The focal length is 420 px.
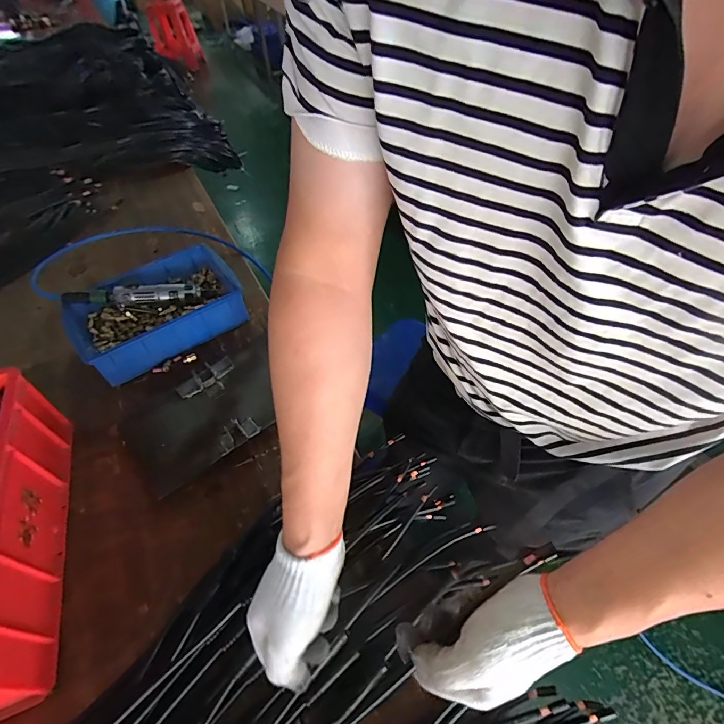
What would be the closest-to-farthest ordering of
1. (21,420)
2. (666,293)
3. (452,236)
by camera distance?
(666,293) < (452,236) < (21,420)

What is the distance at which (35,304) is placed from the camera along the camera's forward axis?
0.90 metres

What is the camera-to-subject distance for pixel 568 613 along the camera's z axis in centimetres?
31.8

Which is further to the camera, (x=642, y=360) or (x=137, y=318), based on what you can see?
(x=137, y=318)

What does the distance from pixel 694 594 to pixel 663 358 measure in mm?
168

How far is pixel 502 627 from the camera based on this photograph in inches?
12.70

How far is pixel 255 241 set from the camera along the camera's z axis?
2302 millimetres

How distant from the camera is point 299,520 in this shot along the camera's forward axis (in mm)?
359

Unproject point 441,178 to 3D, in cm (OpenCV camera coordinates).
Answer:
(4.8, -11.1, 25.4)

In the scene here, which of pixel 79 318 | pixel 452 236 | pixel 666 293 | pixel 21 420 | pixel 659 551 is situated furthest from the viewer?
pixel 79 318

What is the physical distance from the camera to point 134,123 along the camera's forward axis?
4.185 ft

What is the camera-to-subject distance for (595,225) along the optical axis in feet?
0.74

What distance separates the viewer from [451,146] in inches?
9.31

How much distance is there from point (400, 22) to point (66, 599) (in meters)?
0.68

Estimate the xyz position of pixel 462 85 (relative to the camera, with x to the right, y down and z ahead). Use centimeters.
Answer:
(5.0, -13.9, 21.1)

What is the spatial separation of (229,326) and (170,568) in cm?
42.8

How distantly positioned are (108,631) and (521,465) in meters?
0.54

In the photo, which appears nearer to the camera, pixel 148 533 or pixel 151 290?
pixel 148 533

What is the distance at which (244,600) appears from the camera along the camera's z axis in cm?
46.4

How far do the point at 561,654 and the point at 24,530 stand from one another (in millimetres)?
593

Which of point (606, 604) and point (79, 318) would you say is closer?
point (606, 604)

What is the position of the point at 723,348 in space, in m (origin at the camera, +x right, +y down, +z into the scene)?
(0.213, -0.008, 0.248)

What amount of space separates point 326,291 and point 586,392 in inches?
8.98
